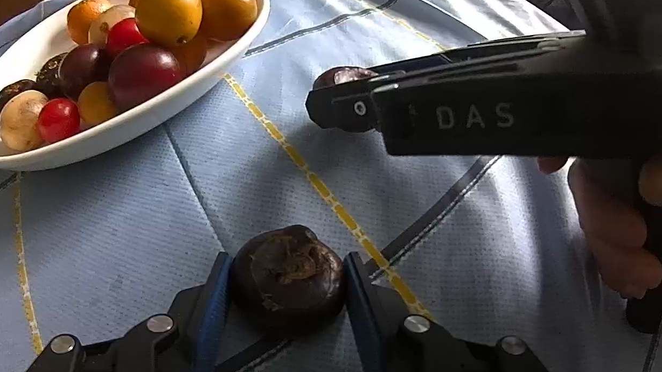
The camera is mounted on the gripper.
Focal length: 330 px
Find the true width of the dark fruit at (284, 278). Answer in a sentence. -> In reality, the dark fruit at (284, 278) is 0.040 m wide.
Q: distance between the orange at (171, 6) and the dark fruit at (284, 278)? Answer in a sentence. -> The orange at (171, 6) and the dark fruit at (284, 278) sit about 0.140 m from each other.
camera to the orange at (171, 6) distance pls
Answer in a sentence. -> From where the picture was taken, the orange at (171, 6) is about 0.145 m away.
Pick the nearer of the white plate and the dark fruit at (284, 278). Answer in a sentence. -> The white plate and the dark fruit at (284, 278) differ in depth, and the closer of them is the dark fruit.
